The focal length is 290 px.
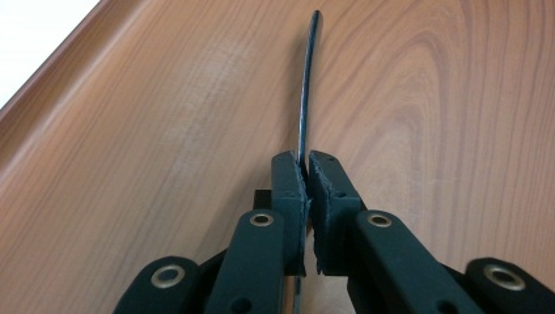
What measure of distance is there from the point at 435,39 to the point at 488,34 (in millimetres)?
33

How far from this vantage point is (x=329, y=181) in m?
0.08

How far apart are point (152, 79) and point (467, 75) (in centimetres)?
15.4

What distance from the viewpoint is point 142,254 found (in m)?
0.10

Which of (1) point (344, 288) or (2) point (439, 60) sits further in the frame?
(2) point (439, 60)

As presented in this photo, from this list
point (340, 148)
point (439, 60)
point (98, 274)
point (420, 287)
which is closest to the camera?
point (420, 287)

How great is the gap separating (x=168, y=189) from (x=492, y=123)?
151 millimetres

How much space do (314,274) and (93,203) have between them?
8.8 centimetres

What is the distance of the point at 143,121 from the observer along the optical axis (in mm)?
120

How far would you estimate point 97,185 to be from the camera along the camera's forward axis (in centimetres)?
11.0

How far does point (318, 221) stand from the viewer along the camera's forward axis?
8.1cm

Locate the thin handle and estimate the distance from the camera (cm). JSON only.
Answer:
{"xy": [306, 85], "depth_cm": 13.1}

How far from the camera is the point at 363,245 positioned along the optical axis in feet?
0.21

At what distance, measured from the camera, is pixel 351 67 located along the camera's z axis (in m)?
0.14

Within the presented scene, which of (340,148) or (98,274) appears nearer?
(98,274)

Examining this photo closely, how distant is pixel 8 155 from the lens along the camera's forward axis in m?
0.11

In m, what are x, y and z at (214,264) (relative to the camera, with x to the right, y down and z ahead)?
(-0.014, 0.024, 0.064)

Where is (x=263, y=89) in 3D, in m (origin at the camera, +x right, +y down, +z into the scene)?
(-0.006, -0.031, 0.130)
